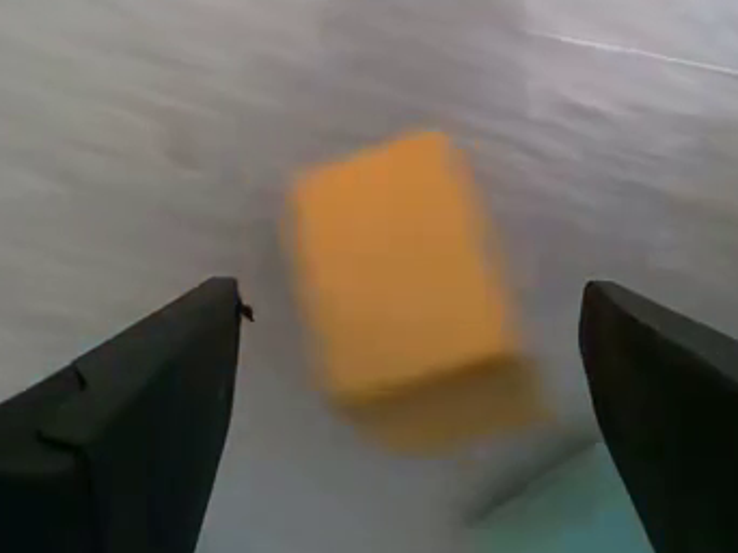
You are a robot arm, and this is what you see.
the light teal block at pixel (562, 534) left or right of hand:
right
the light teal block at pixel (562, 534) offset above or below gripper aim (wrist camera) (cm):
5.3 down
